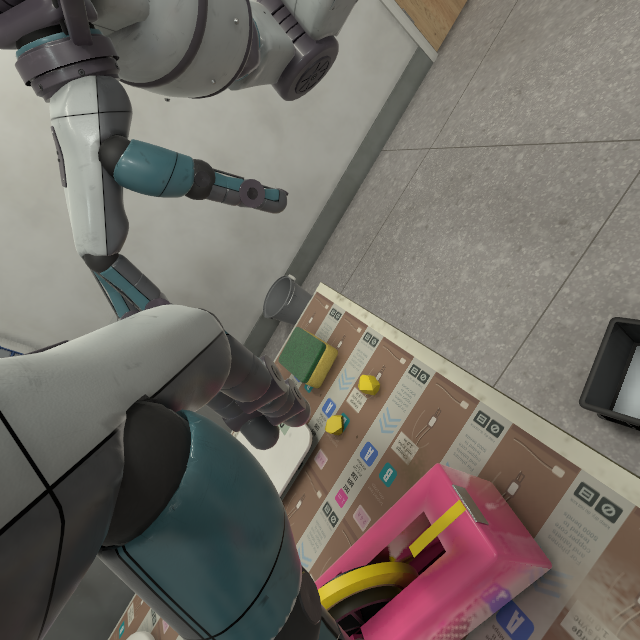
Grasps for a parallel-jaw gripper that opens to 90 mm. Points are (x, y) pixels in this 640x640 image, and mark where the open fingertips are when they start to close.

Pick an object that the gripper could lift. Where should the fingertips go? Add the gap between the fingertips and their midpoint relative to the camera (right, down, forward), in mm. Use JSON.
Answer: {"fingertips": [[365, 402], [379, 369]], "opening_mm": 44, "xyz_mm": [65, 82, 529]}

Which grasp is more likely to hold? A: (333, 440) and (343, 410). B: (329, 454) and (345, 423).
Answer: A

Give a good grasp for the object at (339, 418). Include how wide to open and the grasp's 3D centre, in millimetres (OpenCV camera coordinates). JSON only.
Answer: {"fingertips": [[323, 422], [354, 431]], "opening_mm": 65, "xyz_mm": [24, 138, 548]}

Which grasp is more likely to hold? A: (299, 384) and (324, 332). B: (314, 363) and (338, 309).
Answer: A

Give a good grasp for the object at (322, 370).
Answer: [[298, 382], [324, 333]]

